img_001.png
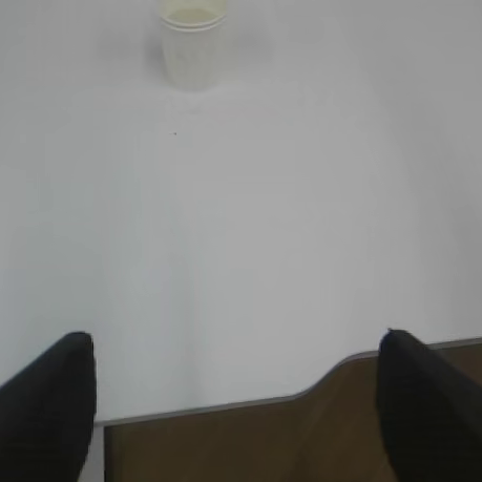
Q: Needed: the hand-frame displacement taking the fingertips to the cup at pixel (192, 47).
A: 3.8cm to the left, 6.2cm up and 40.9cm forward in the gripper frame.
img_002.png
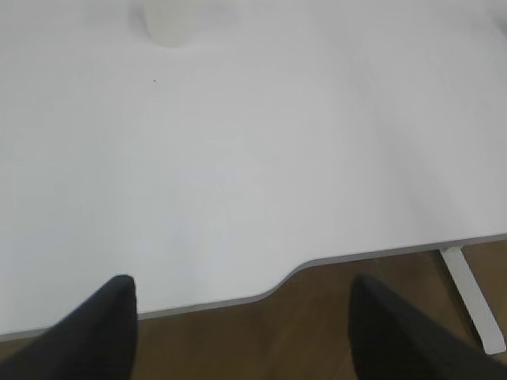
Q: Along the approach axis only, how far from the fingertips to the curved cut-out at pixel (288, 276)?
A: 22.8cm or so.
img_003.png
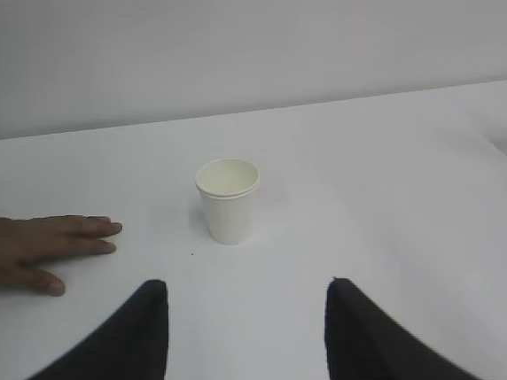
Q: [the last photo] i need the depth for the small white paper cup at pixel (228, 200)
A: Looks like 48.2cm.
